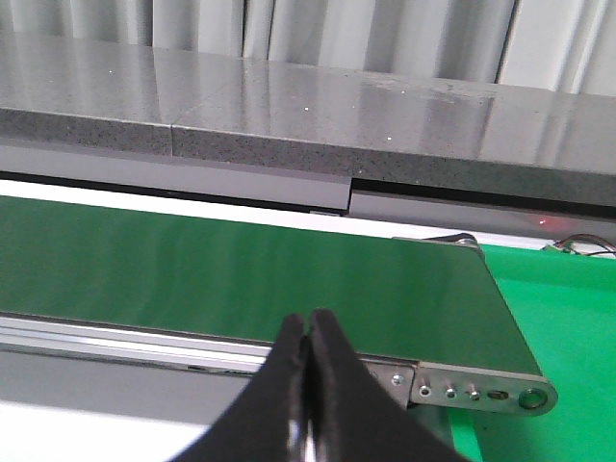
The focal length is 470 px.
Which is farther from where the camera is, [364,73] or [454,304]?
[364,73]

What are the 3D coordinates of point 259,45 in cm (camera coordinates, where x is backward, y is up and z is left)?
(-109.5, 40.1, 10.5)

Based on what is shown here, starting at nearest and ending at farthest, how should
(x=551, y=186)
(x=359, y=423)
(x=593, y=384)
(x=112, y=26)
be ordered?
(x=359, y=423)
(x=593, y=384)
(x=551, y=186)
(x=112, y=26)

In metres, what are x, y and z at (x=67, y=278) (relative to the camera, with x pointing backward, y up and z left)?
(-0.322, -0.040, 0.160)

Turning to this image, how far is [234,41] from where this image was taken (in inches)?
43.09

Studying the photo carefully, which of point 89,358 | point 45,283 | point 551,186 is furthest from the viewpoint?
point 551,186

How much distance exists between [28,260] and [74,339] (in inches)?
3.42

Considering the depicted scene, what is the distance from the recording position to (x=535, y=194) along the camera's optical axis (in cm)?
56.9

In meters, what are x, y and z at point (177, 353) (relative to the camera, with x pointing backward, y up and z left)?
(-0.285, -0.080, 0.076)

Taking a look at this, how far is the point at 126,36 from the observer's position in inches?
44.30

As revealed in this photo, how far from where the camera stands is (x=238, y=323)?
0.966ft

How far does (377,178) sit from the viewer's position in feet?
1.885

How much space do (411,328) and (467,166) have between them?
12.31 inches

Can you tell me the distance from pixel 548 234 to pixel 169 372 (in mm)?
489

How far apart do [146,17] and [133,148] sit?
676 millimetres

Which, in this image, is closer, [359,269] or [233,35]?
[359,269]

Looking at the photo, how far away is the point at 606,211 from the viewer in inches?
23.29

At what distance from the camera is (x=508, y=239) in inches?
23.43

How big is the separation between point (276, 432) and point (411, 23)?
1153 millimetres

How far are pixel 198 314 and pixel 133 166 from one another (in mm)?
362

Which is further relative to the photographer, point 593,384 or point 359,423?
point 593,384

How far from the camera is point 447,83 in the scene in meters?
1.045

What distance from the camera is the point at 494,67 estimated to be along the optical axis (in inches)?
44.03
